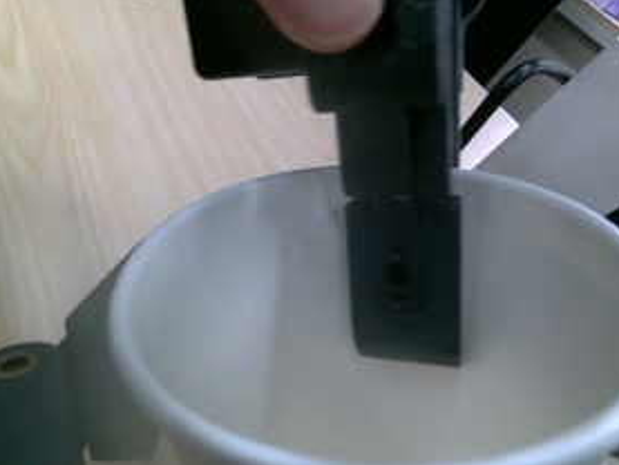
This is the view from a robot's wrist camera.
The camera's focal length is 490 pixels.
How far does the camera sit from the cup near <271, 329>? Tell me briefly. Don't guess: give "missing" if it isn't shown.
9.7 cm, roughly.

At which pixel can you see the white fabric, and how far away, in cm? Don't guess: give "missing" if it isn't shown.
missing

